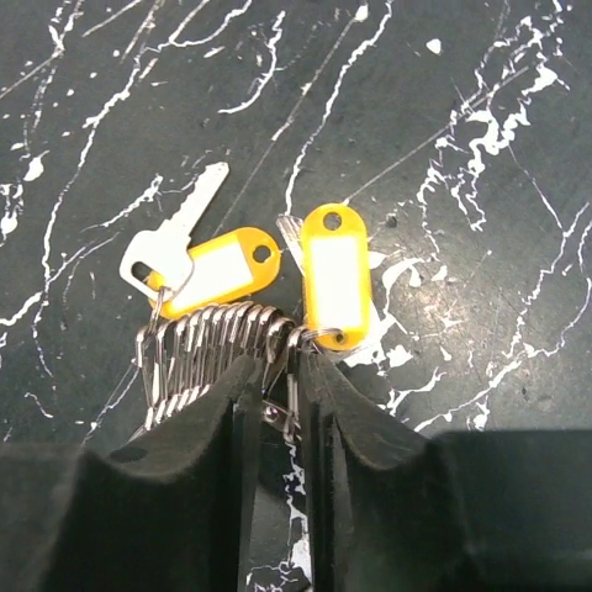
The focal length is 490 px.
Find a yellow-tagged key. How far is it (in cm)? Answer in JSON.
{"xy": [336, 268], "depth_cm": 15.8}
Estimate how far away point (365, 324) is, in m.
0.158
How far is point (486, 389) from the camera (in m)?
0.160
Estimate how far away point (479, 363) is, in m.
0.160
